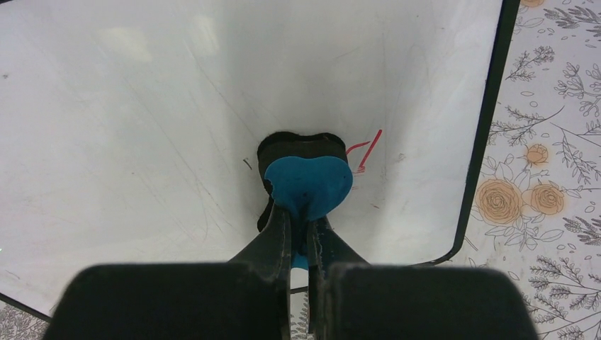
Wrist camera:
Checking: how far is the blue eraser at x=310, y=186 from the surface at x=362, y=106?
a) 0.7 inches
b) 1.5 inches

b) 1.5 inches

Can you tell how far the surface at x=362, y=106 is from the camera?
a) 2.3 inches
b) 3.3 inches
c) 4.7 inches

c) 4.7 inches

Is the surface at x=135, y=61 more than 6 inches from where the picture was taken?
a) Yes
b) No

b) No

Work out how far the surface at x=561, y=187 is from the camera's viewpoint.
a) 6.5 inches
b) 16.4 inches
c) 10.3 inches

c) 10.3 inches

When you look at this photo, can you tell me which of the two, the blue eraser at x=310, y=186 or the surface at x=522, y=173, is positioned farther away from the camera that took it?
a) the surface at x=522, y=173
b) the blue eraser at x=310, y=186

a) the surface at x=522, y=173

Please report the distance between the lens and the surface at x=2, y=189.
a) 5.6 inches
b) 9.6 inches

a) 5.6 inches

